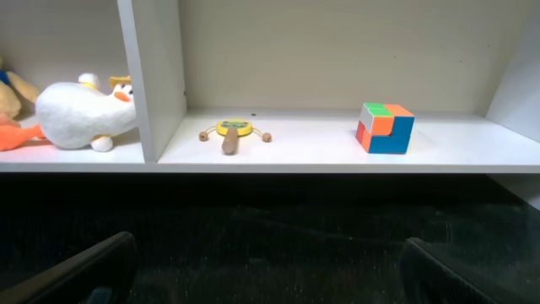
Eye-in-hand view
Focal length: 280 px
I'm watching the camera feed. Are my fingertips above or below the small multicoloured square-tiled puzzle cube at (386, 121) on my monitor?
below
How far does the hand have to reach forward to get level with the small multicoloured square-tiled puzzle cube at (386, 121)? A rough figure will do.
24 cm
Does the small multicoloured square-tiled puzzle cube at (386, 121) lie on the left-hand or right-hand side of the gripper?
right
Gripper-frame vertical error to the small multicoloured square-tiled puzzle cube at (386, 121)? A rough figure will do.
down 5 cm
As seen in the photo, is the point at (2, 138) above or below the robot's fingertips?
above
